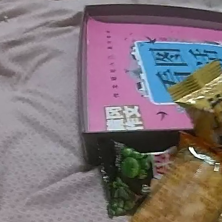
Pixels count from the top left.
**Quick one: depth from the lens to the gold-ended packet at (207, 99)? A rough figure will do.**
0.14 metres.

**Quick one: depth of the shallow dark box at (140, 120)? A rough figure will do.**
0.22 metres.

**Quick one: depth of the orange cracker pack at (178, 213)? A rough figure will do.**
0.13 metres.

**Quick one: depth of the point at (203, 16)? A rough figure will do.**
0.34 metres.

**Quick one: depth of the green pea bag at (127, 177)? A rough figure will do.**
0.16 metres.

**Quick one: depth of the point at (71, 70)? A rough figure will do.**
0.27 metres.

